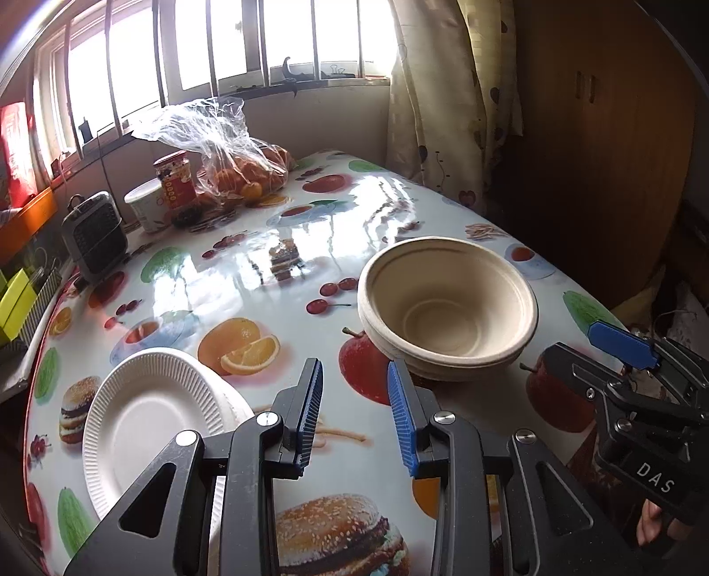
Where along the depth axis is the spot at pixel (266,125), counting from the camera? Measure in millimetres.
582
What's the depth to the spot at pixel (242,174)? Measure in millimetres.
429
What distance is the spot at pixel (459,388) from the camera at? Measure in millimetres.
191
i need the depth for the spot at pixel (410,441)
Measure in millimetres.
72
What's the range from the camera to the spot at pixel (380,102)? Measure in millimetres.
667
